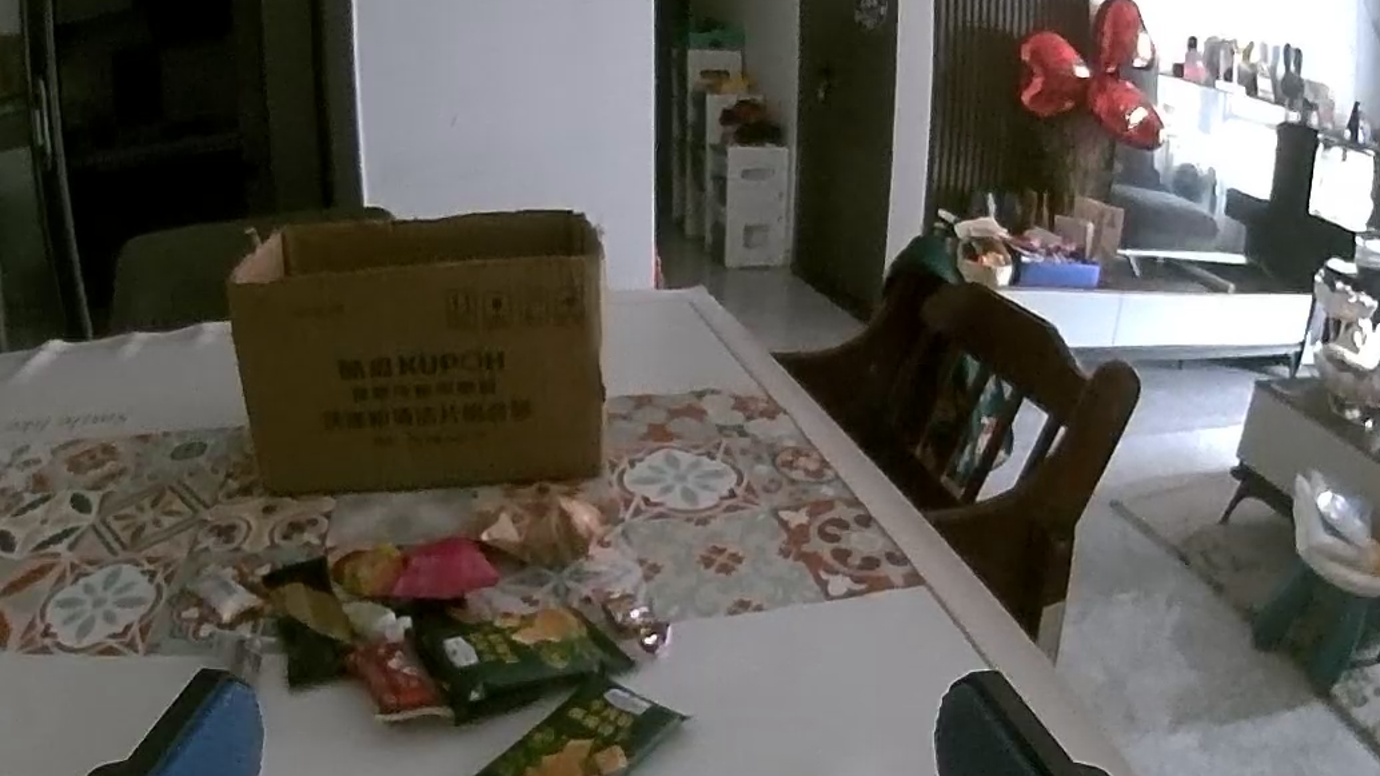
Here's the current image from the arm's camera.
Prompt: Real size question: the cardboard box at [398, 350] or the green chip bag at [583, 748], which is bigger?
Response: cardboard box

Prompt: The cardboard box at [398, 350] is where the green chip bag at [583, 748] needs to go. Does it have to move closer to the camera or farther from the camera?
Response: farther

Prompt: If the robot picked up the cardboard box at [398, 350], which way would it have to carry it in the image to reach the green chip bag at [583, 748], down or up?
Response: down

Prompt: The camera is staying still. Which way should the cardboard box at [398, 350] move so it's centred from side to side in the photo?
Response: right

